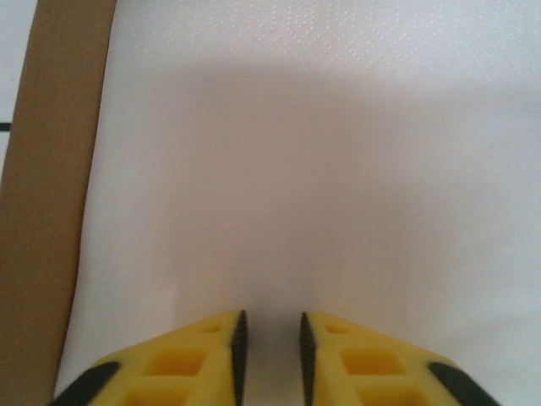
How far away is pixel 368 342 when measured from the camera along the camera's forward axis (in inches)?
2.86

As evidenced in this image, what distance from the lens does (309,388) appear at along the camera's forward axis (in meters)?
0.072

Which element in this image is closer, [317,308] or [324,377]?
[324,377]

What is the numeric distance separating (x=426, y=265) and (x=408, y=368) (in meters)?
0.047

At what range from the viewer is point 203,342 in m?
0.073

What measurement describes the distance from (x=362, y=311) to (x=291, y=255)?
2.9 centimetres

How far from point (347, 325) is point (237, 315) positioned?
0.090 feet

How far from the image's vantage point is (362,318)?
101mm

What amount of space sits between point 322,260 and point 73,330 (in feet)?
0.251

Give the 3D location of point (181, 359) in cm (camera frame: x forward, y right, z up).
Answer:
(7.2, -1.9, -3.3)

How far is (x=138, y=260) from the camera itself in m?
0.098

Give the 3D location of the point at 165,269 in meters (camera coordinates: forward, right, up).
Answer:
(0.096, -0.030, -0.019)

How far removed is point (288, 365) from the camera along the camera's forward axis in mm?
102

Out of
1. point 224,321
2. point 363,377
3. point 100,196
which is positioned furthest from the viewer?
point 100,196

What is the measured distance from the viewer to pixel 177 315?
0.095 meters

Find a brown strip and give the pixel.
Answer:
[51,211]

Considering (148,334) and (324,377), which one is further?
(148,334)

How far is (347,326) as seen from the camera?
79mm
